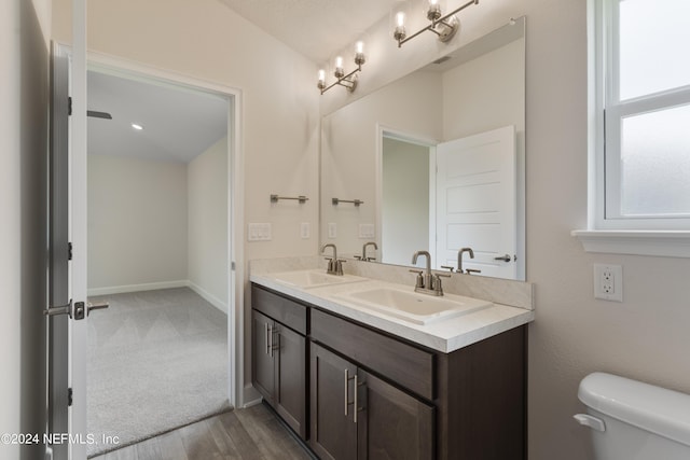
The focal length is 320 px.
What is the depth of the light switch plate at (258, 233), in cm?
226.4
